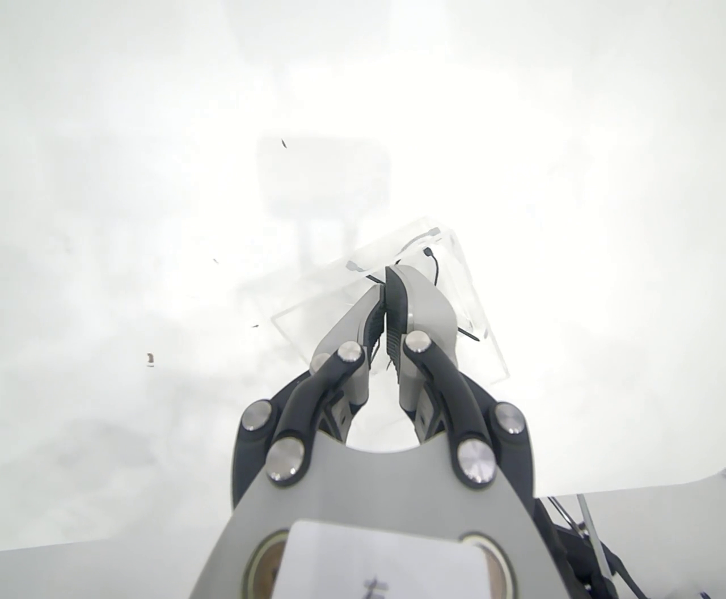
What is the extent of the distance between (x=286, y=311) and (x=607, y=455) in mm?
329

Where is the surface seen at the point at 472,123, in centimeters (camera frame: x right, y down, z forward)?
(4.4, -8.0, 12.8)

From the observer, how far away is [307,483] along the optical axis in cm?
5.5

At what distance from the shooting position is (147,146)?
12.4 centimetres

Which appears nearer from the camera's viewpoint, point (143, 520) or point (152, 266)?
point (152, 266)

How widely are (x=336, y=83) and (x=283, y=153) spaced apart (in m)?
0.041

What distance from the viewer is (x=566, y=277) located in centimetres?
16.8

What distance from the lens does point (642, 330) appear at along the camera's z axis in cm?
19.0

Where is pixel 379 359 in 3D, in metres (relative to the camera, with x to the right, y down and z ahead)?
(-0.004, 0.058, 0.185)

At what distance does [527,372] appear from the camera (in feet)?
0.657

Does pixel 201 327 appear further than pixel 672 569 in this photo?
No

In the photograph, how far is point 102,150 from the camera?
0.123 m

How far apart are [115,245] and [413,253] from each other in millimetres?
169

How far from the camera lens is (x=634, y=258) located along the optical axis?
0.165 meters

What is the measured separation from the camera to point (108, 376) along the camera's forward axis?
0.176 meters

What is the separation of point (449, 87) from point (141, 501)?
15.92 inches

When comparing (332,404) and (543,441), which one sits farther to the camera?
(543,441)
